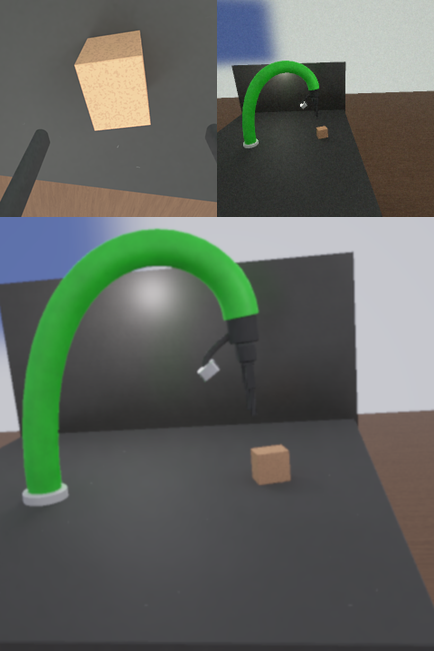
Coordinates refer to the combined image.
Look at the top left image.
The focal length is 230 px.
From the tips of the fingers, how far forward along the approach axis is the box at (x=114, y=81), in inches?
3.1in
